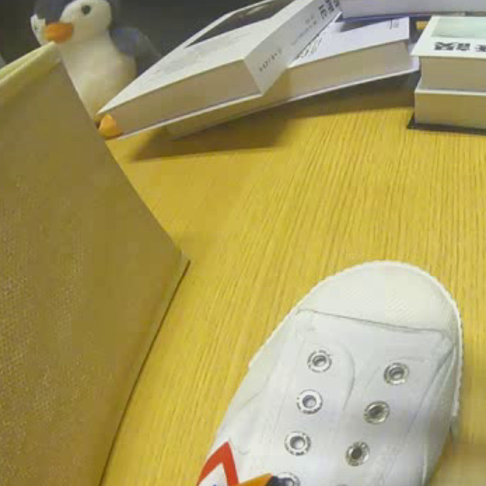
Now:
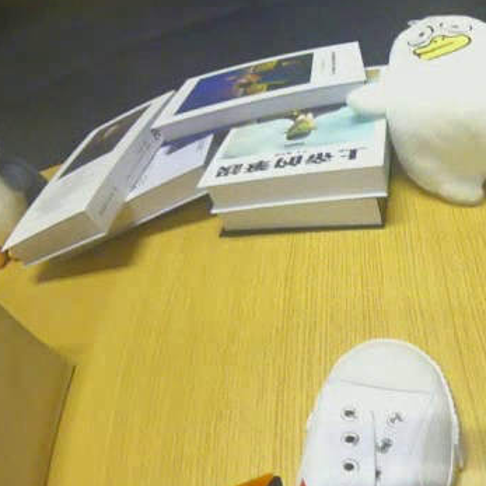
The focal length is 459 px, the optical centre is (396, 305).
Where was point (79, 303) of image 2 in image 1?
[197, 184]
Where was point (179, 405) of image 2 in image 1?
hidden
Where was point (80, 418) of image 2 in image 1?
[180, 336]
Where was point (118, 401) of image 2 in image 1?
[250, 317]
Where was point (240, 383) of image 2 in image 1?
[462, 310]
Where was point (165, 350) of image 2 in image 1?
[336, 254]
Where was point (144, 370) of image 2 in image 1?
[300, 278]
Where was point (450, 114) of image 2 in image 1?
out of view
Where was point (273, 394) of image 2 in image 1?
out of view
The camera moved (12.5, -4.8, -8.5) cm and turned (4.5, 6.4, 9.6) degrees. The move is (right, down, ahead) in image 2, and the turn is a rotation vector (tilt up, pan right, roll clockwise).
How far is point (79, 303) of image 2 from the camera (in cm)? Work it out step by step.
In image 1: (197, 184)
Lens distortion: too large to triangulate
Estimated depth ≈ 40.4 cm
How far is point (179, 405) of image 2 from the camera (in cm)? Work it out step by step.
In image 1: hidden, so can't triangulate
Estimated depth ≈ 31.3 cm
